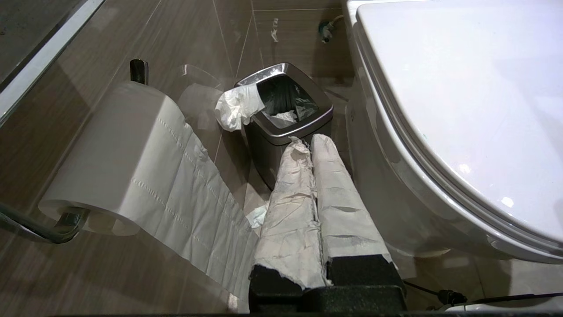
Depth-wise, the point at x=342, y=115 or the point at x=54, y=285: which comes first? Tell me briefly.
Should be the point at x=54, y=285.
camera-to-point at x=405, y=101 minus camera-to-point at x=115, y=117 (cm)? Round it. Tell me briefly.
Close to 21 cm.
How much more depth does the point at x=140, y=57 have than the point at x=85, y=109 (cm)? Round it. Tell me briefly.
Something like 7 cm.
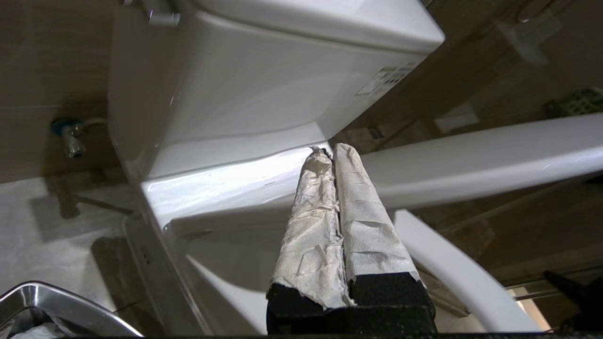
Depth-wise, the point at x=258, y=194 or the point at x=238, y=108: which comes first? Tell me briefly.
Should be the point at x=238, y=108.
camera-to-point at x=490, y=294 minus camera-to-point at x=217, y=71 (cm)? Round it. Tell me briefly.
Close to 15 cm.
